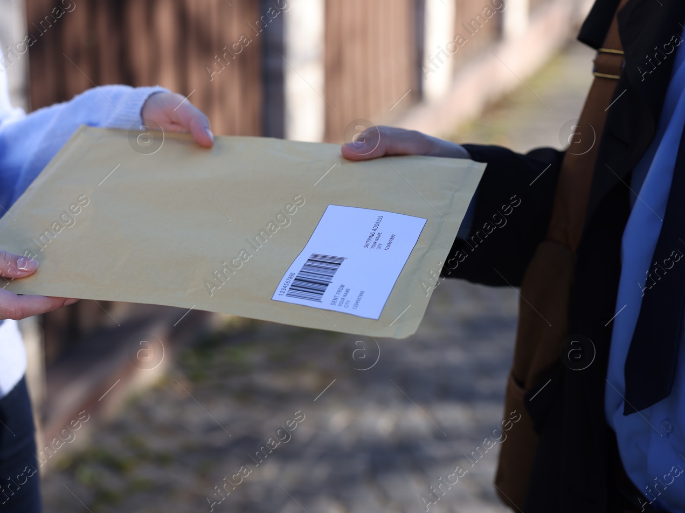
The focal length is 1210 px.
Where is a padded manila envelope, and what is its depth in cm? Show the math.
Pixel: (240, 230)
Opposite edges: (2, 219), (454, 237)
Size in the image = sqrt((454 - 2)^2 + (237 - 219)^2) = 452 px
Actual size: about 32.0 cm
Depth = focal length * actual size / size in the image = 1210 * 32.0 / 452 = 85.7 cm
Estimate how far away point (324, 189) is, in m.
0.882
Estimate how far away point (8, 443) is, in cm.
100.4
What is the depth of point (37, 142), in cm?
100.4
